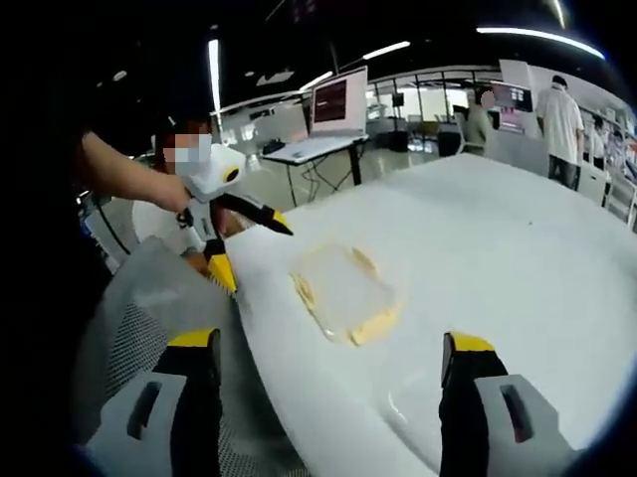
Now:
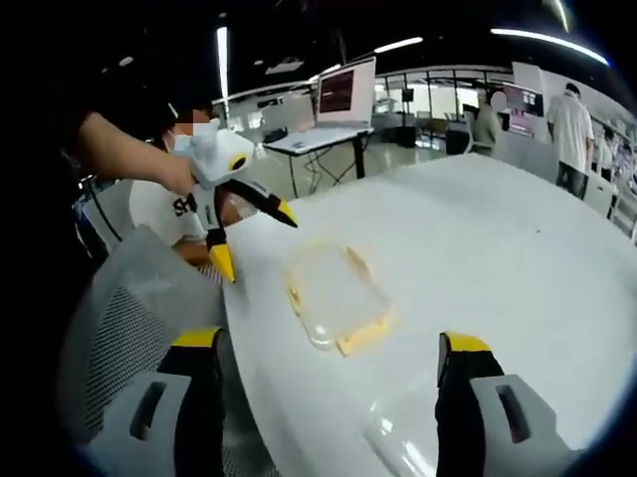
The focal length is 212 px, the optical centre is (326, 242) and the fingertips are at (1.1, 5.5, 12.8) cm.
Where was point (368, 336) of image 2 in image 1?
[378, 326]
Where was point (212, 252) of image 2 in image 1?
[212, 263]
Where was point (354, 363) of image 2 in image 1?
[367, 351]
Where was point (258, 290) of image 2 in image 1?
[268, 293]
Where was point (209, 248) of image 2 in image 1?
[208, 259]
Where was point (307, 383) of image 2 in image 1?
[323, 373]
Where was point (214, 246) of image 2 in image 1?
[214, 256]
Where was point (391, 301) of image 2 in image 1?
[397, 295]
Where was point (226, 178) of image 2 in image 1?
[220, 191]
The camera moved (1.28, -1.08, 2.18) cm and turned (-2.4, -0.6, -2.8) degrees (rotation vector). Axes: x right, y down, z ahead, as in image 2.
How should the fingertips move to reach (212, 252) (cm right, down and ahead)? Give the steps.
In image 1: (212, 263)
Lens distortion: too large to triangulate
Depth by eye ~ 23.1 cm
Right of the camera ~ -13.9 cm
Down from the camera ~ 1.3 cm
From the fingertips = (right, down, depth) - fingertips = (-13.9, 1.3, 23.1) - (1.1, 5.5, 12.8) = (-15.0, -4.2, 10.3) cm
Between the fingers? no
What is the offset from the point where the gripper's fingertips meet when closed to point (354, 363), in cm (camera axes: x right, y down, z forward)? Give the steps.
In image 1: (367, 351)
Lens distortion: too large to triangulate
Depth by eye ~ 19.5 cm
Right of the camera ~ 3.0 cm
Down from the camera ~ 12.8 cm
From the fingertips = (right, down, depth) - fingertips = (3.0, 12.8, 19.5) - (1.1, 5.5, 12.8) = (1.9, 7.3, 6.7) cm
Between the fingers? no
